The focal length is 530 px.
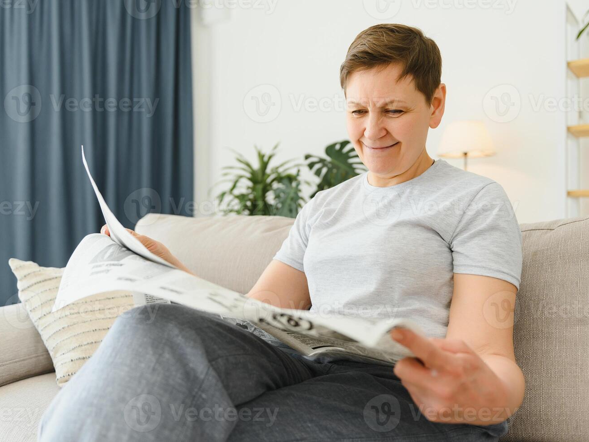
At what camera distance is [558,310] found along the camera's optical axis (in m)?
0.98

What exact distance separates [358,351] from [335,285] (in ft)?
0.76

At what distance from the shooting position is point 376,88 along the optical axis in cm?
97

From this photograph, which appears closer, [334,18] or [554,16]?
[554,16]

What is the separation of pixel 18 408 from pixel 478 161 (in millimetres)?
2422

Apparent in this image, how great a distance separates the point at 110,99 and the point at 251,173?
1026 millimetres

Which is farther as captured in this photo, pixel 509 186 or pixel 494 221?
pixel 509 186

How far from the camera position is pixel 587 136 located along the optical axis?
2.48 m

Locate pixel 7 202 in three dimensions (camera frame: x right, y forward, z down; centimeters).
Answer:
(-156, 289, -10)

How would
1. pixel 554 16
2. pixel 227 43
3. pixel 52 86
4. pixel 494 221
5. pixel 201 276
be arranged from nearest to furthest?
1. pixel 494 221
2. pixel 201 276
3. pixel 554 16
4. pixel 52 86
5. pixel 227 43

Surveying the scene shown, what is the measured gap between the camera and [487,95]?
110 inches

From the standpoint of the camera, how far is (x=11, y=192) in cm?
290

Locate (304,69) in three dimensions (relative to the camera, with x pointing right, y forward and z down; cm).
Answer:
(6, 339, -96)

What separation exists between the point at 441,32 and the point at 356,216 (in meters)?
2.21

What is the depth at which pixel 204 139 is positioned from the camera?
12.7 ft

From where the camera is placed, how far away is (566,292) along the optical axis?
985mm

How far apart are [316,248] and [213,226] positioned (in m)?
0.72

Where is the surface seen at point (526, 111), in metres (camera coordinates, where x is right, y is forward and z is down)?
(1.18, 2.70, -0.56)

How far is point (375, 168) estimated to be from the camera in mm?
1039

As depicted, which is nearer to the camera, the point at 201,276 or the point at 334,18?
the point at 201,276

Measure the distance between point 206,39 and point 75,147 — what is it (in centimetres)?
130

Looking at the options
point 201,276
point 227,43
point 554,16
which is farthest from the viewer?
point 227,43

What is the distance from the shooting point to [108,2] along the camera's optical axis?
328cm
